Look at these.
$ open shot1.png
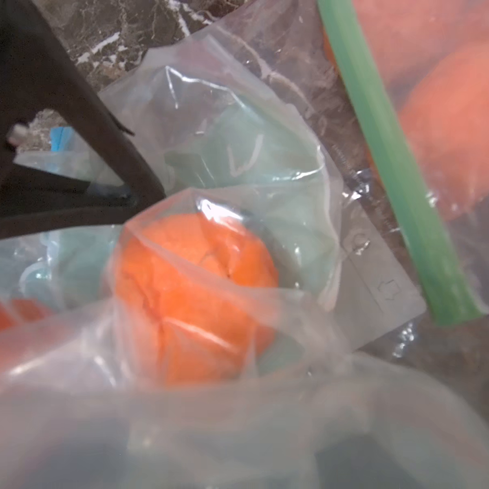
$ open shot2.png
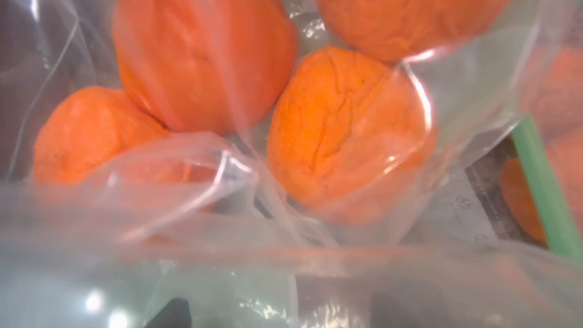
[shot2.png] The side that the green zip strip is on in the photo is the right.
